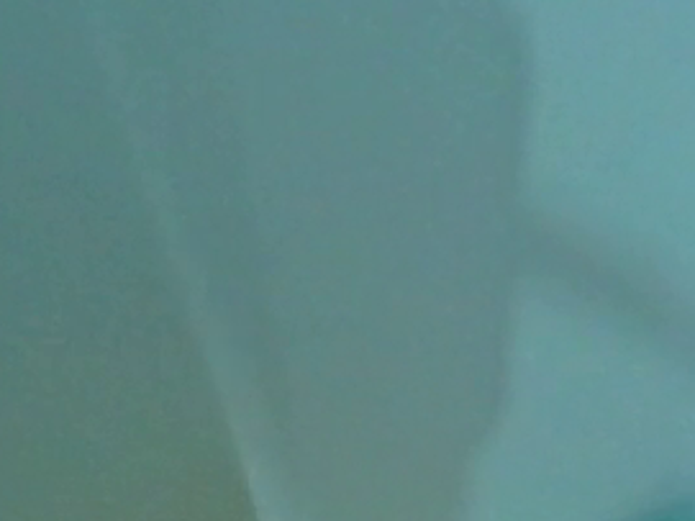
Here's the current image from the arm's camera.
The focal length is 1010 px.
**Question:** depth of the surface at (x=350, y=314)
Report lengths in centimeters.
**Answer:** 8.9 cm

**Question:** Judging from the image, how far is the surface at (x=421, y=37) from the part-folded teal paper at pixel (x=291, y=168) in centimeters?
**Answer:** 1.8 cm

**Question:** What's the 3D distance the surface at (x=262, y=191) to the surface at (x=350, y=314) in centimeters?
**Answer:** 1.4 cm

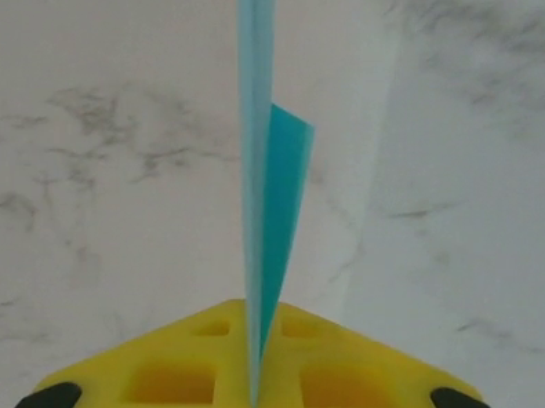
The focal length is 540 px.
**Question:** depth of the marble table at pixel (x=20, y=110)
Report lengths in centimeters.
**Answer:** 24.5 cm

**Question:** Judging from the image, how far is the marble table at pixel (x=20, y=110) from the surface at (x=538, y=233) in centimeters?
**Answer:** 22.0 cm

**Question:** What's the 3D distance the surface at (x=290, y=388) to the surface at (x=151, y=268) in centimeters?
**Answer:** 15.8 cm

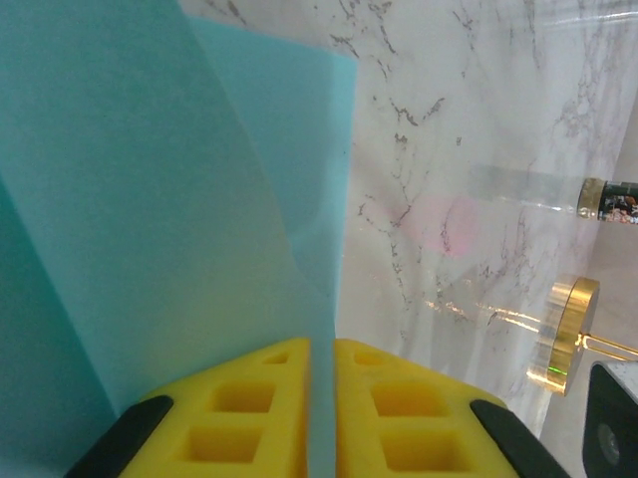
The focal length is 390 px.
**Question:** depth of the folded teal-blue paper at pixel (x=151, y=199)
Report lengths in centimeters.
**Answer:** 6.1 cm

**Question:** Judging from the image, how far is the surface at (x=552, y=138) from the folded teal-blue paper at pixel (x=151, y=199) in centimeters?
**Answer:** 25.3 cm

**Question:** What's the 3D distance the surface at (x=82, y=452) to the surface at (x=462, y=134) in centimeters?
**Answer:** 13.9 cm

